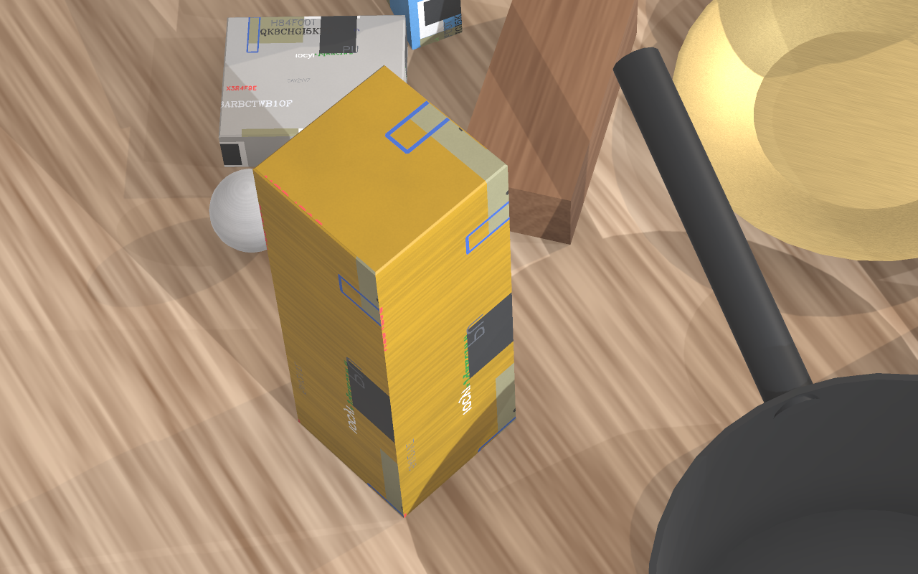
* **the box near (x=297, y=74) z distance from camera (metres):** 1.24
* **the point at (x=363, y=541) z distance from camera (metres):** 1.13
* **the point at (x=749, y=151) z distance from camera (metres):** 1.23
